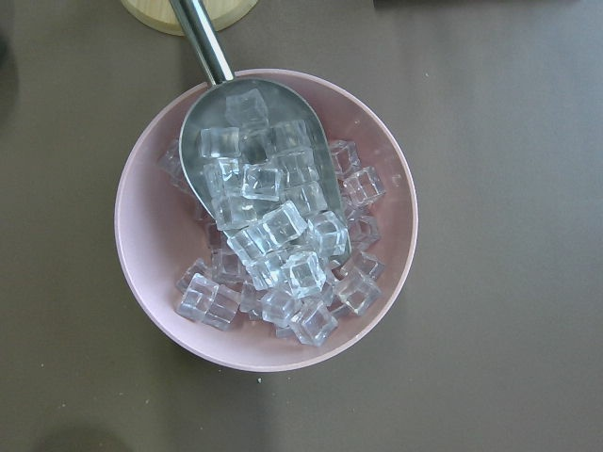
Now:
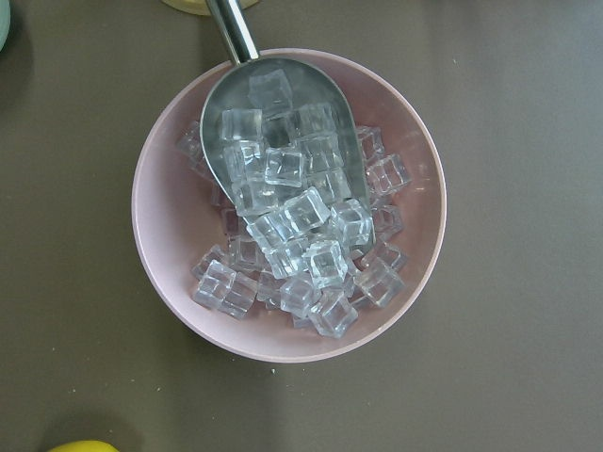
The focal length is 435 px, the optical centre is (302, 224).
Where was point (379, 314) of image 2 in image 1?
[357, 321]
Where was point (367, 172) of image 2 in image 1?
[344, 184]
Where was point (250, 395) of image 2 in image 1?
[237, 405]
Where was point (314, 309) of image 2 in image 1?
[294, 318]
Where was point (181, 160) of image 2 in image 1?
[163, 177]
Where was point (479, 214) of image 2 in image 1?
[454, 221]
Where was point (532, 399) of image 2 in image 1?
[512, 400]
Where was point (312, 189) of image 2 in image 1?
[289, 203]
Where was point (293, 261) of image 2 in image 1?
[273, 273]
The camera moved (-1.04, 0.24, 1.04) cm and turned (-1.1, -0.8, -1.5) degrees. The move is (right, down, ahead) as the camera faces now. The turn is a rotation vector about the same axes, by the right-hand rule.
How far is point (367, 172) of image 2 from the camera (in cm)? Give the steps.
Same point in image 1: (344, 184)
Lens distortion: small
Without the rotation = (344, 184) rotated by (1.1, 0.8, 1.5) degrees = (351, 177)
Shift in x = 351 - 367 = -16 px
Pixels from centre = 351 - 302 = 49 px
Depth = (focal length × move right - pixels from centre × move ahead) / shift = (435 × (-1.04) - 49 × 1.04) / (-16) = (-452.4 - 50.96) / (-16) = -503.36 / (-16) = 31.5 cm
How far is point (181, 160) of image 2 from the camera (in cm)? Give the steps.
Same point in image 1: (163, 177)
Lens distortion: small
Without the rotation = (163, 177) rotated by (1.1, 0.8, 1.5) degrees = (171, 165)
Shift in x = 171 - 181 = -10 px
Pixels from centre = 171 - 302 = -131 px
Depth = (focal length × move right - pixels from centre × move ahead) / shift = (435 × (-1.04) - (-131) × 1.04) / (-10) = (-452.4 - (-136.24)) / (-10) = -316.16 / (-10) = 31.6 cm
